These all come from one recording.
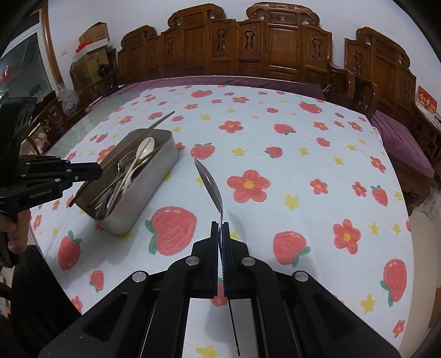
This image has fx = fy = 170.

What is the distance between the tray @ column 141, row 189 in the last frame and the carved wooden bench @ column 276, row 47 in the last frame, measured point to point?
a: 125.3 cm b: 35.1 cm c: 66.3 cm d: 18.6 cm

a

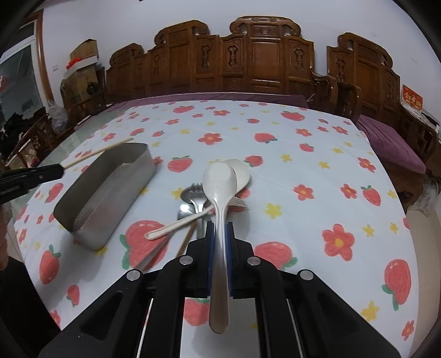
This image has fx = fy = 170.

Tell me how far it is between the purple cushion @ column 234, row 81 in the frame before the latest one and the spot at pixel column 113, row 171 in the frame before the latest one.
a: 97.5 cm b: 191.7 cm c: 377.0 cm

a

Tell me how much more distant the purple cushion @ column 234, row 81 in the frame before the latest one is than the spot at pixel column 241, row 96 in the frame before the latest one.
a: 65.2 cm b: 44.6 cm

b

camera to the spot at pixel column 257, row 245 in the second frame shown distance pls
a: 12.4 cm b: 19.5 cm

b

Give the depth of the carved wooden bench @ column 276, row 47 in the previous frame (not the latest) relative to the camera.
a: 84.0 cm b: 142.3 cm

a

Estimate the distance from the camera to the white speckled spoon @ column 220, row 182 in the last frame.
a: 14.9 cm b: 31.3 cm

a

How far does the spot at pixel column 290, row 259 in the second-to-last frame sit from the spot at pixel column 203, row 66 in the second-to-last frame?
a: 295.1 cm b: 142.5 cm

b

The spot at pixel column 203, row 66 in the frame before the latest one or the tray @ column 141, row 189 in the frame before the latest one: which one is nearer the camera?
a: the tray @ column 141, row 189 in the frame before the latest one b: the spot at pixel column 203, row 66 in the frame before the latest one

a

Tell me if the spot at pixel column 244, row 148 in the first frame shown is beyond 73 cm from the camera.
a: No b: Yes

a

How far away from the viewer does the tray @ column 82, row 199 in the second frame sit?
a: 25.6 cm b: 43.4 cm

a

